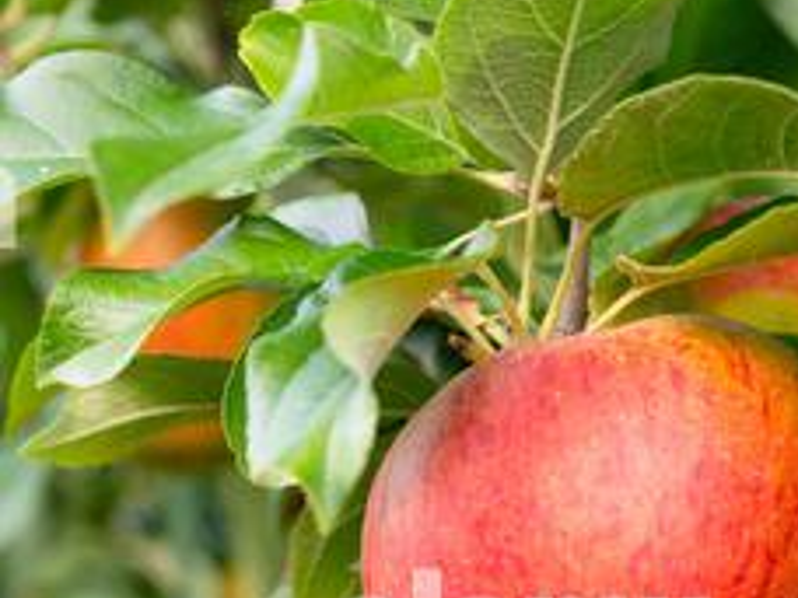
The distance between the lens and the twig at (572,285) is 64.0 centimetres.
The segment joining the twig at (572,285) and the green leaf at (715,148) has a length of 3.7 centimetres.
